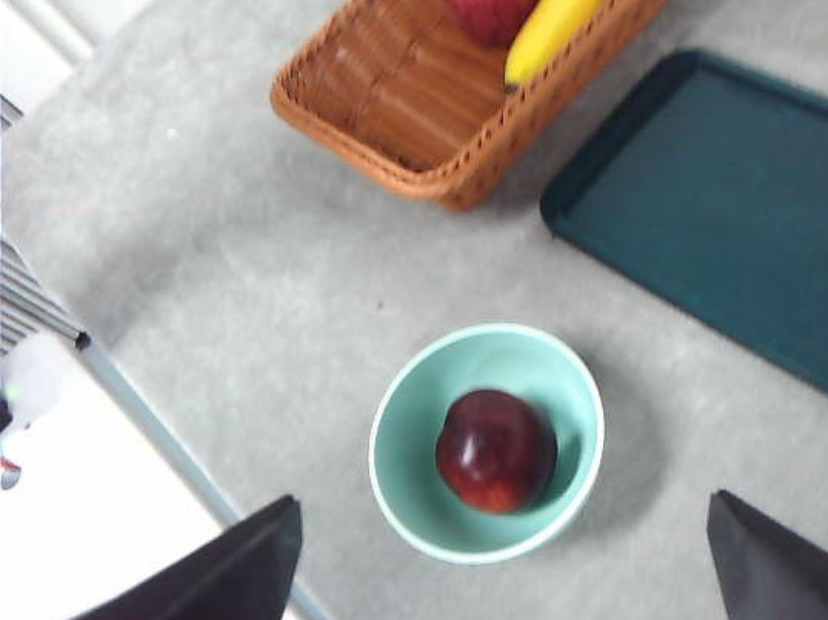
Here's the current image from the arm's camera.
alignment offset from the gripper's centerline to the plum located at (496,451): 5 mm left, 96 mm down
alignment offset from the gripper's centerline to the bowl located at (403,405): 56 mm left, 94 mm down
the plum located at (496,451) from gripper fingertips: 213 mm
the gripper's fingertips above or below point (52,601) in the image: above
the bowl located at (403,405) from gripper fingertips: 262 mm
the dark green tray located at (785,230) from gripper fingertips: 333 mm
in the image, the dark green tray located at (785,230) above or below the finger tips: above
